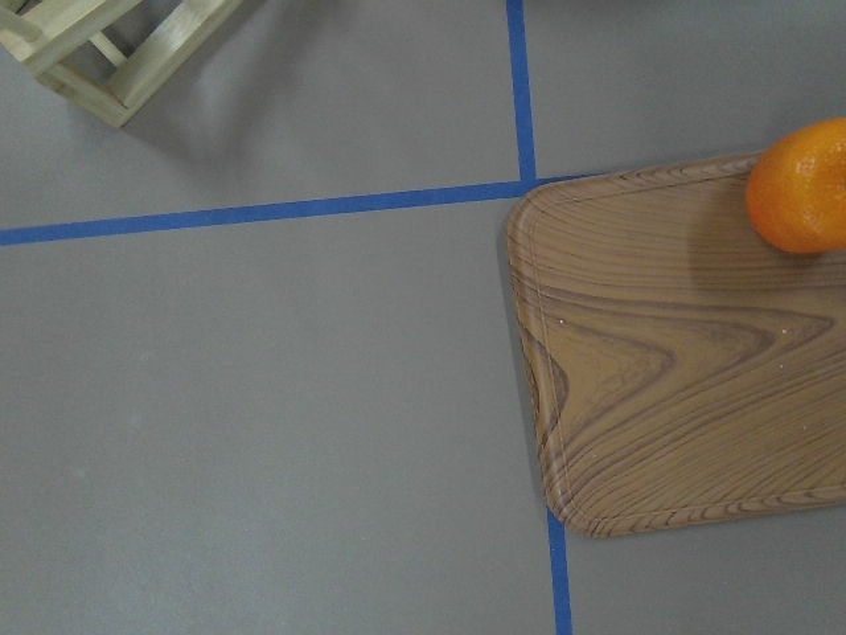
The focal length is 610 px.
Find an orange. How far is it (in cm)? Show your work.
Position in the image: (800, 189)
Opposite edges: (795, 131), (795, 253)
Span in the image = 253 - 131 = 122 px
True span: about 6.4 cm
Depth = focal length * true span / span in the image = 610 * 6.4 / 122 = 32.0 cm
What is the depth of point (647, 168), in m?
0.370
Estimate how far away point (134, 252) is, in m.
0.391
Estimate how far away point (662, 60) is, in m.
0.374
